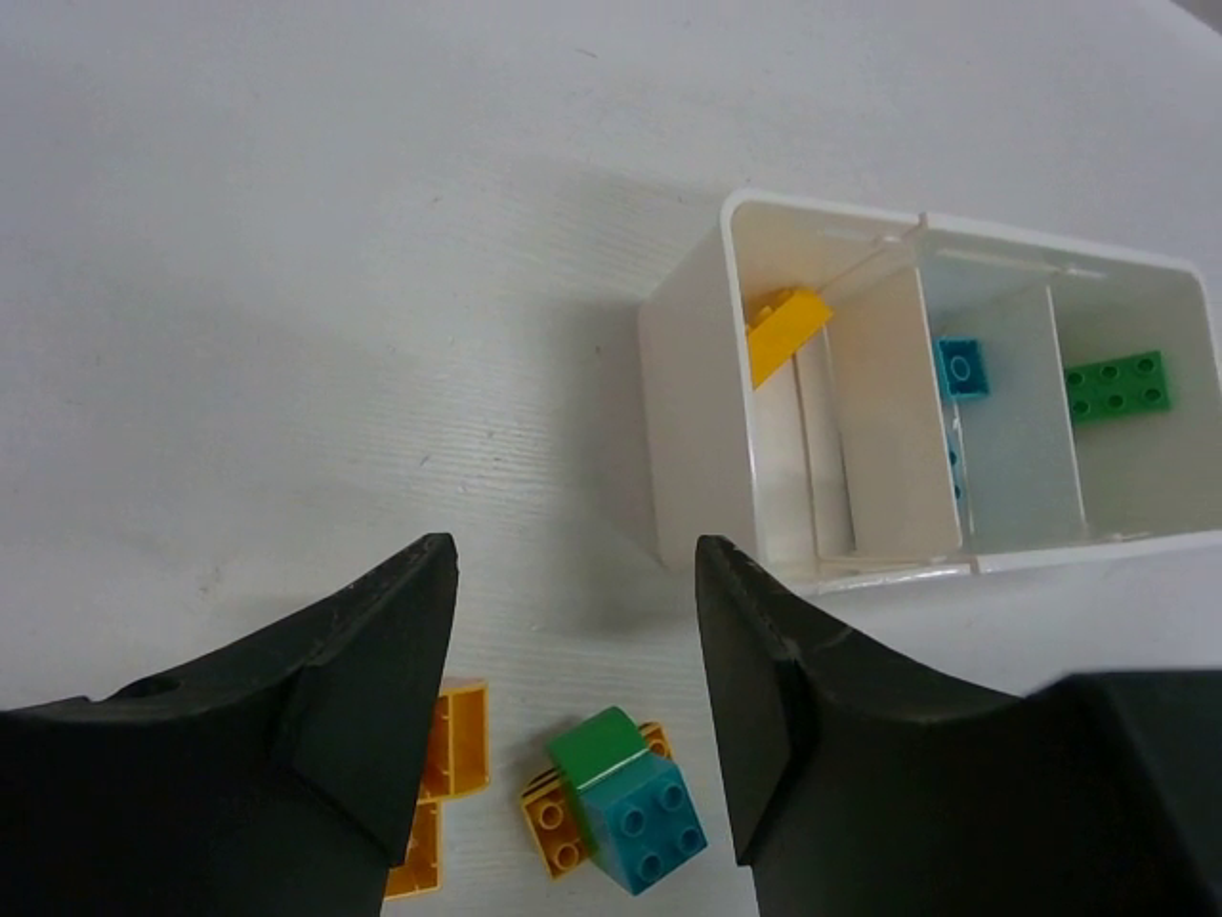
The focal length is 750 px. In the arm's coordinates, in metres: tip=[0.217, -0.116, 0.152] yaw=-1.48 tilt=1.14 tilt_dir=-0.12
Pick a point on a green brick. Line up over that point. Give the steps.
Green brick: at (1110, 390)
Where the gripper would land: (439, 585)
Offset right in the picture ≈ 0.340 m
Offset up in the picture ≈ 0.106 m
Picture right, in the arm's axes = (cos(yaw), sin(yaw)) = (cos(-1.48), sin(-1.48)) = (0.091, -0.996)
Picture up, in the arm's axes = (-sin(yaw), cos(yaw)) = (0.996, 0.091)
Move = offset right × picture right + offset up × picture up = 0.340 × (0.091, -0.996) + 0.106 × (0.996, 0.091) = (0.137, -0.329) m
Target = tip + move = (0.217, -0.116) + (0.137, -0.329) = (0.354, -0.445) m
Length of the move = √(0.137² + (-0.329)²) = 0.356 m
Already lined up (within 0.02 m)? 0.356 ≥ 0.02, so no
